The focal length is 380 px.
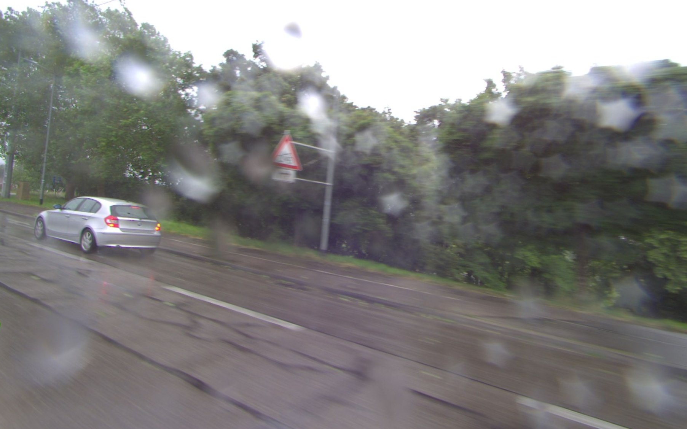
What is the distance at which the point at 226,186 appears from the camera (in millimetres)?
20961

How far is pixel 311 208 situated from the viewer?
14.6 meters

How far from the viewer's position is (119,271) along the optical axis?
30.1 ft

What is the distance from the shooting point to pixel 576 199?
28.9 ft

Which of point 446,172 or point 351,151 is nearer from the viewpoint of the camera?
point 446,172

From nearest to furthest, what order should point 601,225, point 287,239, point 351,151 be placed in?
point 601,225 → point 351,151 → point 287,239

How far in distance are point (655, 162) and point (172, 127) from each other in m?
27.0

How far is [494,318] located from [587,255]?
3897mm

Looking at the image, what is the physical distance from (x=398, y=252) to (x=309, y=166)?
8200mm

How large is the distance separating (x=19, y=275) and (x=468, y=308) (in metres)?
8.40

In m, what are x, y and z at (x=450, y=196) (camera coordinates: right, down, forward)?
(3.40, -0.56, 11.87)

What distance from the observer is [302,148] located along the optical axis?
515 inches

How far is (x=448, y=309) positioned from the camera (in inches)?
302

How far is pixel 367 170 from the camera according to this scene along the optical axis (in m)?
13.6

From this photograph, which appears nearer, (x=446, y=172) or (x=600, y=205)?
(x=600, y=205)

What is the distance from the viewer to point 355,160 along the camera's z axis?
43.8 ft

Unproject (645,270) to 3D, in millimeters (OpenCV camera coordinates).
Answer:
(18574, 3332, 22624)

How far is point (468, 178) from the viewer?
36.4 feet

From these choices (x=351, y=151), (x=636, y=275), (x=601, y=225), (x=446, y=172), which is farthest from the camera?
(x=636, y=275)

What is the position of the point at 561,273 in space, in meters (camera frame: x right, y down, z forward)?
(11.93, 3.11, 20.25)

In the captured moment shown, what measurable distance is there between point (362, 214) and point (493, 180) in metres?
5.03

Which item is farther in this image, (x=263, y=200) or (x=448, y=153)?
(x=263, y=200)

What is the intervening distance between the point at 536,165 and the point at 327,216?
6.71 metres
